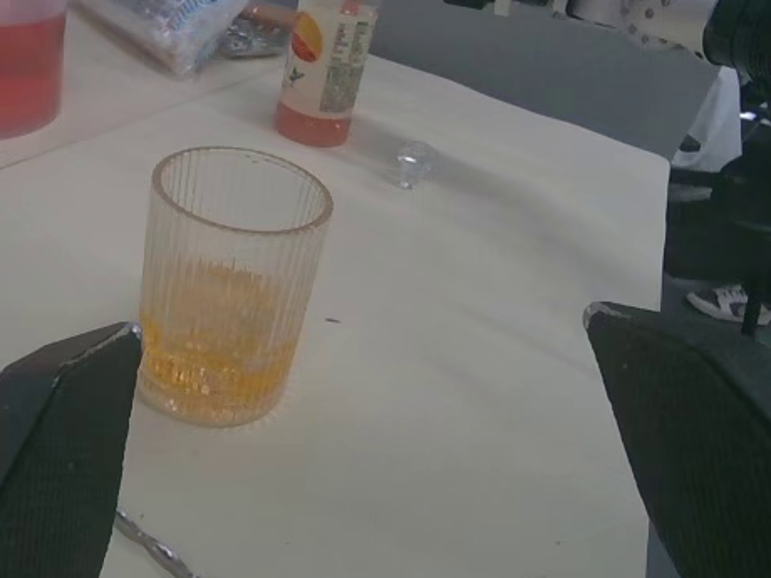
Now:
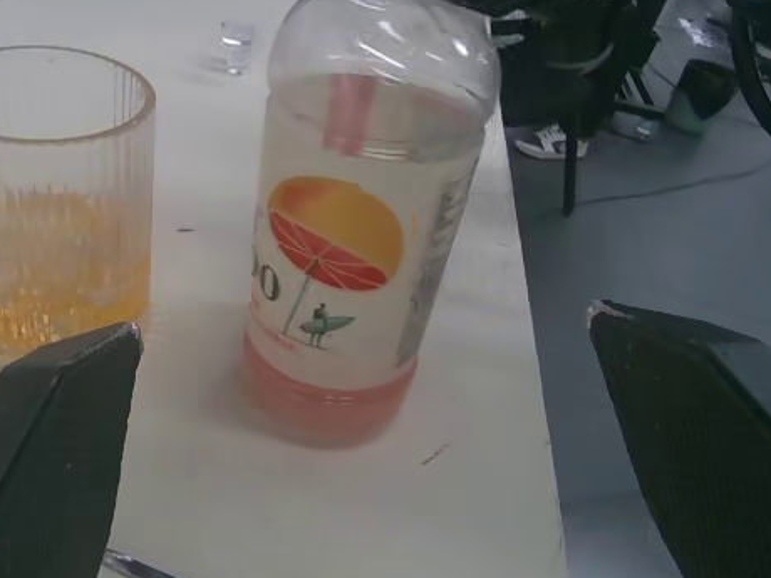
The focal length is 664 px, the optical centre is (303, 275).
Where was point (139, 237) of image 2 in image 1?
[294, 320]
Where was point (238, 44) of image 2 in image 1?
[414, 162]
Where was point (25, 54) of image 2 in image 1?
[237, 154]
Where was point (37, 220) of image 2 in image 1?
[216, 290]
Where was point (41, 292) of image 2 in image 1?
[204, 349]
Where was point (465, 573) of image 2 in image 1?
out of view
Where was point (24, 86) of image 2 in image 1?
[229, 178]
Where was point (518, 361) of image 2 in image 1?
[628, 518]
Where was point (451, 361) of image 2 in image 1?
[557, 500]
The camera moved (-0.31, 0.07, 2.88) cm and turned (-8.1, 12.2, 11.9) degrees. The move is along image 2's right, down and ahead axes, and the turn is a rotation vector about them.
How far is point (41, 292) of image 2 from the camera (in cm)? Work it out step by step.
Same point in image 1: (204, 349)
Lens distortion: small
Corrected for the turn = (204, 349) rotated by (8.1, -12.2, -11.9) degrees = (63, 291)
Shift in x = 63 - 41 = 22 px
Pixels from centre = 63 - 303 = -240 px
Depth = (focal length · move right - pixels from centre · move ahead) / shift = (664 · (-0.31) - (-240) · 2.88) / 22 = (-205.84 - (-691.2)) / 22 = 485.36 / 22 = 22.1 cm
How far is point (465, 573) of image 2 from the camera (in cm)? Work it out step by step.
Same point in image 1: out of view, so can't triangulate
Depth by eye ≈ 19.5 cm
